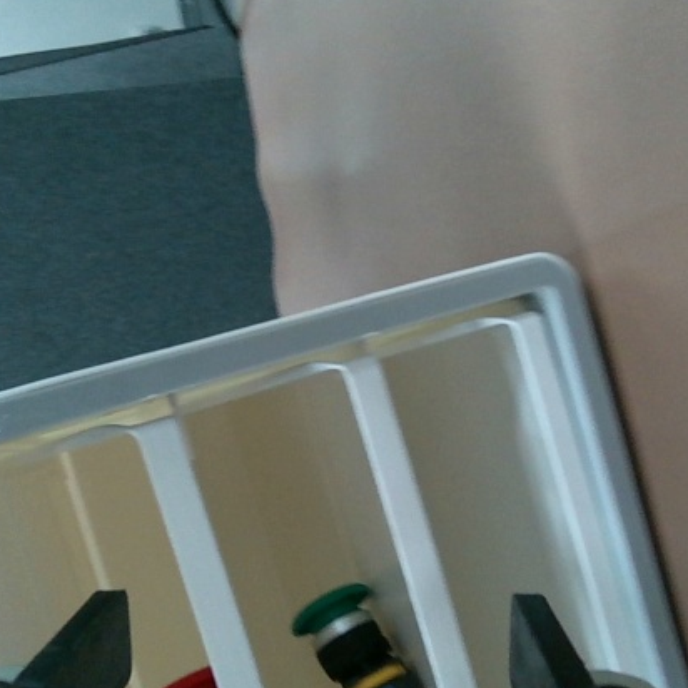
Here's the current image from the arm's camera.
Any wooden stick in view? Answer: no
How far off is the green-capped button from the hand's fingertips? Answer "skip" if you can't see it. Answer: around 108 mm
